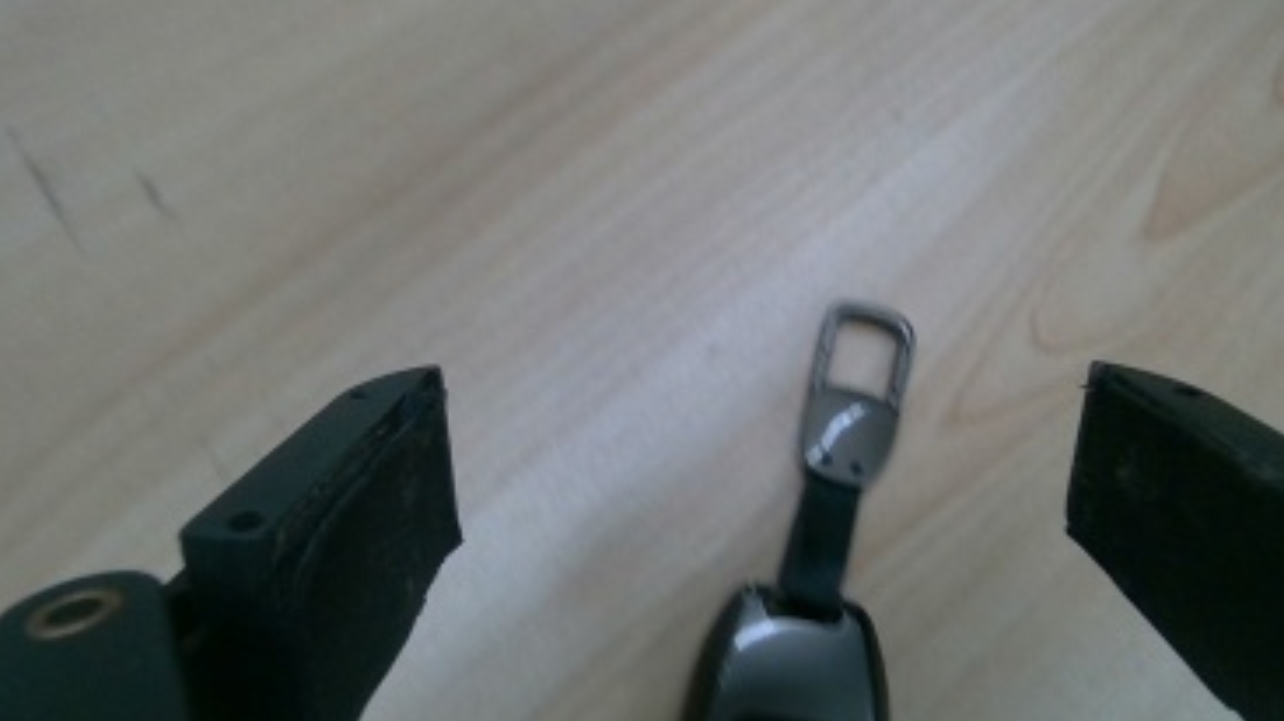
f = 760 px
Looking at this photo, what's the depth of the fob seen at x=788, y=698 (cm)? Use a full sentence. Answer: Along the camera's viewing axis, the fob seen at x=788, y=698 is 14.2 centimetres out.
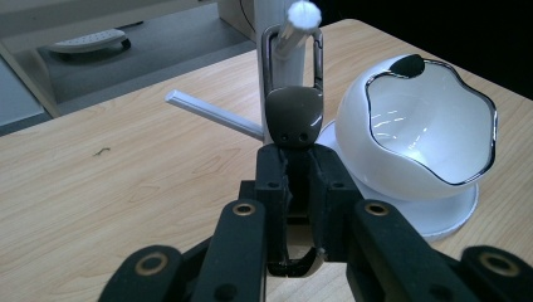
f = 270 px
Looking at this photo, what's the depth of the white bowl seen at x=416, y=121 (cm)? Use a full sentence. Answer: Along the camera's viewing axis, the white bowl seen at x=416, y=121 is 28.6 centimetres out.
